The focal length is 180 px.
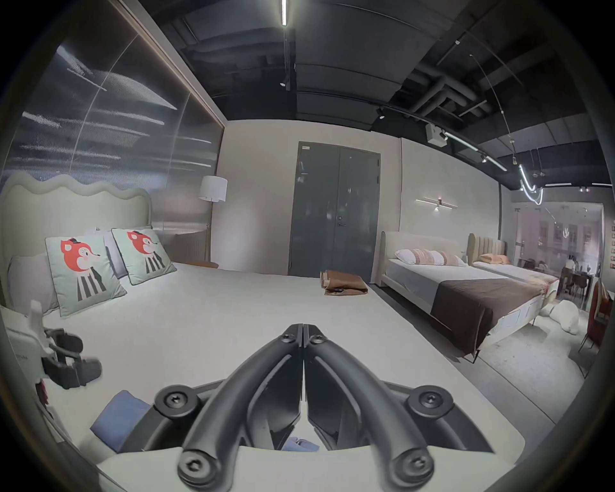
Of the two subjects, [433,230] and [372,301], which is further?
[433,230]

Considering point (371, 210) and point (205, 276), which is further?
point (371, 210)

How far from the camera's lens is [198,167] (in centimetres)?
218.4

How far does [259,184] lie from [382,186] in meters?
2.10

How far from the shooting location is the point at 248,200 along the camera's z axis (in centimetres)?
281.9

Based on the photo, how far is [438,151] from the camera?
9.302ft

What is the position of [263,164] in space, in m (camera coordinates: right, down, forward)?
(-0.727, -1.369, 2.768)

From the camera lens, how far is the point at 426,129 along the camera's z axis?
9.083 ft

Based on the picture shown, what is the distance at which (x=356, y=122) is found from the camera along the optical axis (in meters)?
2.60

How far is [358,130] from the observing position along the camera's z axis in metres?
2.76

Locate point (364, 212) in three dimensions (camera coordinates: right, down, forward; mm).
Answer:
(949, -583, 2940)

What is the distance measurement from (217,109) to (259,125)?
0.80m

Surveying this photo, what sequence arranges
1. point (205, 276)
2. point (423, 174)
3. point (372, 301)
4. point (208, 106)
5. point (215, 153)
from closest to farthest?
point (372, 301) < point (205, 276) < point (208, 106) < point (215, 153) < point (423, 174)

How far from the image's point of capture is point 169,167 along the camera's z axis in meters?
1.56

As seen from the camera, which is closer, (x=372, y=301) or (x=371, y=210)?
(x=372, y=301)

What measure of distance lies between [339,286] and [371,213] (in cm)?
224.0

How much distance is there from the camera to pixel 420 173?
2.88 m

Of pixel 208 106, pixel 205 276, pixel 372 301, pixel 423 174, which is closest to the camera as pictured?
pixel 372 301

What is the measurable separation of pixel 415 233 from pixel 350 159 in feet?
5.88

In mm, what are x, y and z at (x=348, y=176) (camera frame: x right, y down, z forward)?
(686, -1180, 2858)

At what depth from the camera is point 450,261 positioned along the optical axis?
2.47m

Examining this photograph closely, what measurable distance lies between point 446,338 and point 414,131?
365.0cm

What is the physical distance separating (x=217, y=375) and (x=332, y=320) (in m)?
0.51
